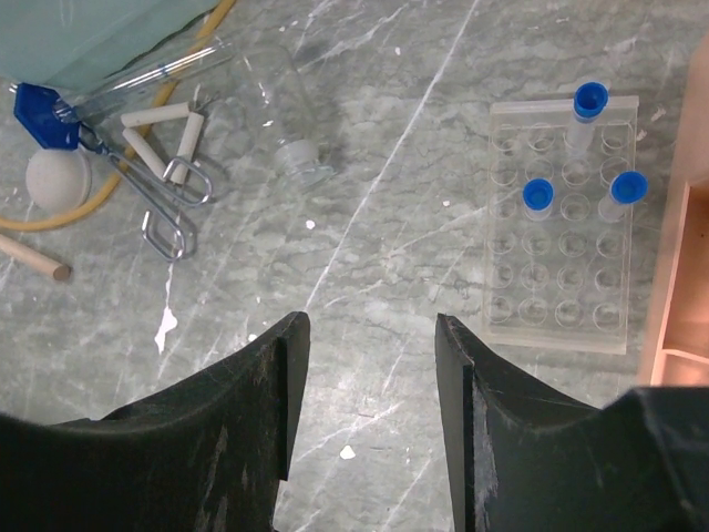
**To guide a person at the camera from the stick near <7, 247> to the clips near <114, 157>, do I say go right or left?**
right

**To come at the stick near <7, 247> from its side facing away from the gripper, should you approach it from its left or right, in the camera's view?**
left

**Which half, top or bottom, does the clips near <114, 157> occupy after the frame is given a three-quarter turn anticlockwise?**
top

